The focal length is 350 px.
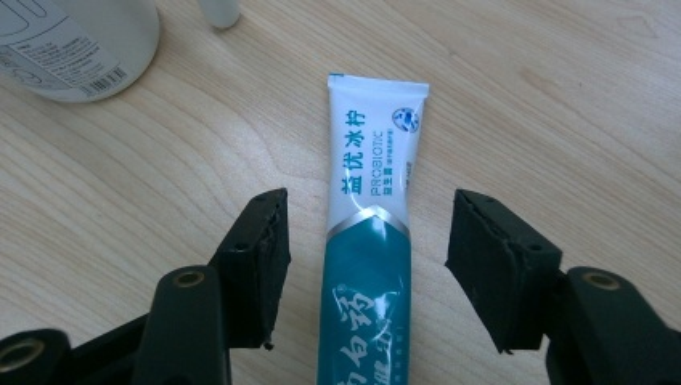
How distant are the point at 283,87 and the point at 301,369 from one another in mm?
125

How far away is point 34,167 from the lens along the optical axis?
155 mm

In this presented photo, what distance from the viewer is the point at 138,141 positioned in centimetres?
15.9

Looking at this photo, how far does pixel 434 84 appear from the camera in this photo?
169 millimetres

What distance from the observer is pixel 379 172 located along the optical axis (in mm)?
140

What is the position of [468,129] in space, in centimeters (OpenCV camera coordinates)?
(6.1, -3.0, 16.5)

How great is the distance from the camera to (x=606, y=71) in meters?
0.17

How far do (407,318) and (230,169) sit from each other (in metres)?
0.10

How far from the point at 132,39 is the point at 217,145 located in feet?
0.18

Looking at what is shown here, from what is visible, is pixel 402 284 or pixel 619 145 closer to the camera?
pixel 402 284

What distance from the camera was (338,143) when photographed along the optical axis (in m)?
0.15

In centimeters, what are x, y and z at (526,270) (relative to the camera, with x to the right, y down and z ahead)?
(3.6, 1.5, 6.7)

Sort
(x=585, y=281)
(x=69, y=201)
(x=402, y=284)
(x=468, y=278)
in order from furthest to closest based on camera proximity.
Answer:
(x=69, y=201), (x=402, y=284), (x=468, y=278), (x=585, y=281)

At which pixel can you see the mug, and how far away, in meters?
[71, 39], 0.125 meters

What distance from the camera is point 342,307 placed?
12.6 centimetres

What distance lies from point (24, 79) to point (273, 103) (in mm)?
97

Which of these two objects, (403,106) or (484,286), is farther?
(403,106)

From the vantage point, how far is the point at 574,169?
161 millimetres
